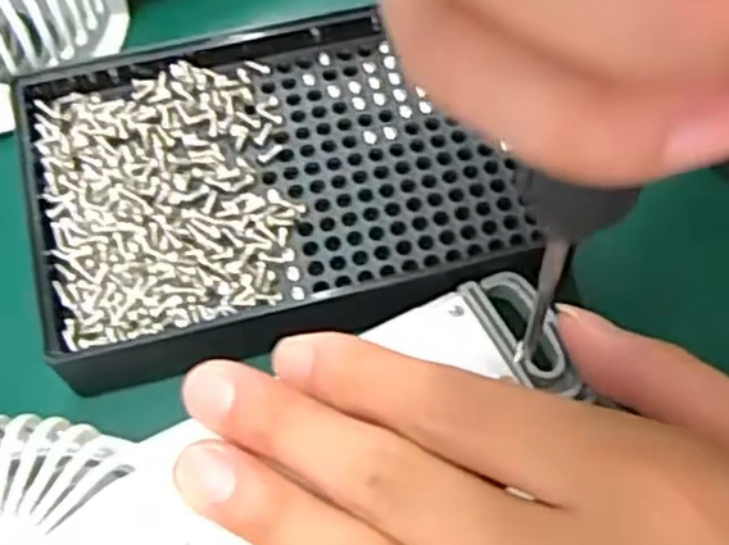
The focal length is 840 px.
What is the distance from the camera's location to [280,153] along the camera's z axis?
0.795 feet

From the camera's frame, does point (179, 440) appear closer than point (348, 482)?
No

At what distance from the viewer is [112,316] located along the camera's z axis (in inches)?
8.61

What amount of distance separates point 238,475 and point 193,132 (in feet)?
0.36

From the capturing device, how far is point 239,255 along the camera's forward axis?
0.741 ft

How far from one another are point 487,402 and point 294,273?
0.08 meters

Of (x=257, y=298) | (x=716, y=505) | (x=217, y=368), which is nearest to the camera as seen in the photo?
(x=716, y=505)

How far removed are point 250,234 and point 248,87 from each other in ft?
0.16

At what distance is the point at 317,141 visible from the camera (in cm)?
24.4

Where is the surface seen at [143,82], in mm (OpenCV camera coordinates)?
(-63, -53, 253)

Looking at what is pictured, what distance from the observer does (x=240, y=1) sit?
290 mm

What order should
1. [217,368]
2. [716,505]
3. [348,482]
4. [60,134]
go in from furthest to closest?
[60,134] → [217,368] → [348,482] → [716,505]

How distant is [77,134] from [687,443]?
0.18m

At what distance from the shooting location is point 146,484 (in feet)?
0.59

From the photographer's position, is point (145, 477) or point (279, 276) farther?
point (279, 276)

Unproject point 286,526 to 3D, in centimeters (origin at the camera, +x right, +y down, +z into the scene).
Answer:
(-1.6, 5.1, 16.7)

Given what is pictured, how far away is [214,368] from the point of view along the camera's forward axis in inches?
7.32

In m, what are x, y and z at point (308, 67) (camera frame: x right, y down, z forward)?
(-0.016, -0.059, 0.256)

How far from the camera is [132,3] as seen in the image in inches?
11.12

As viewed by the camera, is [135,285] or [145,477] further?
[135,285]

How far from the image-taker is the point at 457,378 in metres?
0.17

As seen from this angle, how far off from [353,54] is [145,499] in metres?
0.14
